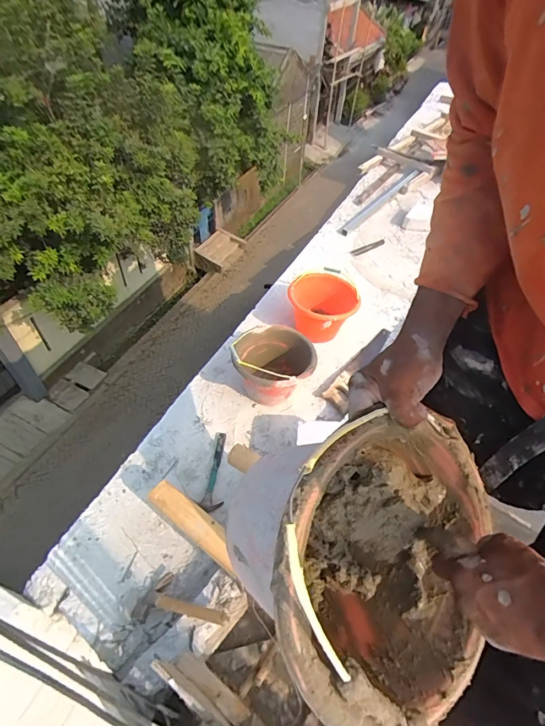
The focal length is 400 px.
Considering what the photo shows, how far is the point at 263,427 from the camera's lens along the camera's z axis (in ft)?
4.559

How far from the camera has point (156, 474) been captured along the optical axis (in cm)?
126.1

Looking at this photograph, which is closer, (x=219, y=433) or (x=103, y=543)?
(x=103, y=543)

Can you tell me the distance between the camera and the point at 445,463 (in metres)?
0.436

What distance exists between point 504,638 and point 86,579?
1.070 metres

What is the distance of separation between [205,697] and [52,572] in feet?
1.898

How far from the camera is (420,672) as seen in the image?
1.267ft

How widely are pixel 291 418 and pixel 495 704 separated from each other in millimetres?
948

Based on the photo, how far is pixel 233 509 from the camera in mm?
448

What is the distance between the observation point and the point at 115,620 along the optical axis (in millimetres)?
999

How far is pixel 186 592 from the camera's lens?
103.3 centimetres

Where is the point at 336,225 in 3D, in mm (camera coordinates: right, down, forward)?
(353, -763, 2200)

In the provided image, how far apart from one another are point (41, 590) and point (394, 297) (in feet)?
5.633

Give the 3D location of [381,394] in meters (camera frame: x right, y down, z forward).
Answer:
(0.096, 0.028, 0.348)

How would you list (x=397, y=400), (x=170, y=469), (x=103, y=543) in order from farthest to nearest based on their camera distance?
(x=170, y=469)
(x=103, y=543)
(x=397, y=400)

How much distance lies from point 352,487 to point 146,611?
866 millimetres

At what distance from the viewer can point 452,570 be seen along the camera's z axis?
1.183 feet

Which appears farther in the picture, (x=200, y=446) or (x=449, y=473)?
(x=200, y=446)

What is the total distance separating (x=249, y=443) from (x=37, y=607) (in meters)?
0.715

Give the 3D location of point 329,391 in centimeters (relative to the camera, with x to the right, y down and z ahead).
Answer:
(21.3, 10.8, 148.0)

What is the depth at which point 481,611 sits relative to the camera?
33.6cm

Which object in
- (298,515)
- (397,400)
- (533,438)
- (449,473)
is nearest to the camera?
(298,515)

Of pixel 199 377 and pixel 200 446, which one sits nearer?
pixel 200 446
